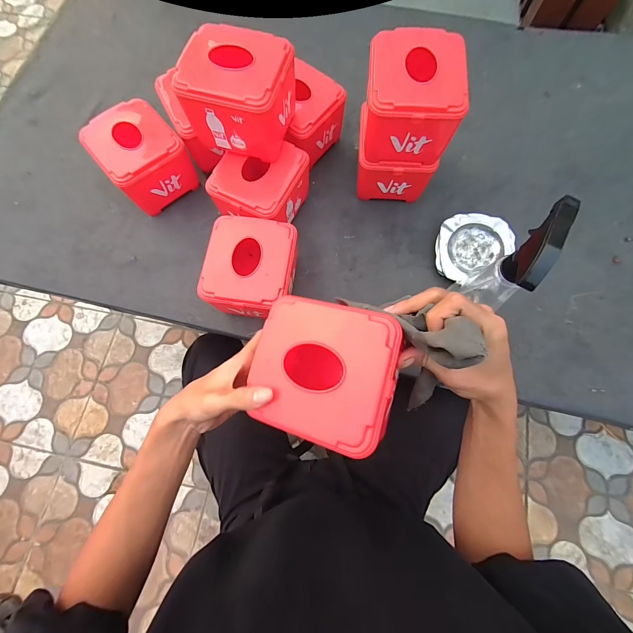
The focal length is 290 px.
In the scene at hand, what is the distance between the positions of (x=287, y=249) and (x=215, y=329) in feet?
0.59

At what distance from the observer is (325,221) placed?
19.97 inches

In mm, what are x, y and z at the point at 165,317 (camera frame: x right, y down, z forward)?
(-238, 1, 465)

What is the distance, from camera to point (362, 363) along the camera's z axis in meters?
0.23

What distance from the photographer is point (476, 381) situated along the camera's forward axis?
0.832 feet

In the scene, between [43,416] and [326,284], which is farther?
[43,416]

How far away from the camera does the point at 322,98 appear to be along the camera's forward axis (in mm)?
455

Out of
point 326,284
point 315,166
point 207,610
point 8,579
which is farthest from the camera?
point 8,579

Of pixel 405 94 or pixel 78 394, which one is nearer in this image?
pixel 405 94

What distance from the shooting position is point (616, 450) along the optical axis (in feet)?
2.57

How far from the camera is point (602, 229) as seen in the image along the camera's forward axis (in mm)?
491

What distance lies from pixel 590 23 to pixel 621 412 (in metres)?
1.05

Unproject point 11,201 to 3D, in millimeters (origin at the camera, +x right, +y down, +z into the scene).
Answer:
(-524, -197, 505)

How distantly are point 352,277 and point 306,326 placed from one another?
242 millimetres

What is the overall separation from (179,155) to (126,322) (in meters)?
0.61

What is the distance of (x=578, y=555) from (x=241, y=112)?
1.16m

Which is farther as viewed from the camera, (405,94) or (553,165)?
(553,165)

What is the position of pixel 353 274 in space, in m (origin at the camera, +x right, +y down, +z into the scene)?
(0.061, -0.068, 0.484)

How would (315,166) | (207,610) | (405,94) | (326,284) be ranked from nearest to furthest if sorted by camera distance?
(207,610) → (405,94) → (326,284) → (315,166)

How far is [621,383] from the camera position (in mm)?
431

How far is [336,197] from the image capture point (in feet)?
1.69

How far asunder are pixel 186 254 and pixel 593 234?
2.221 feet

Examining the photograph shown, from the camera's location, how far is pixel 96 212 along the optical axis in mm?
506
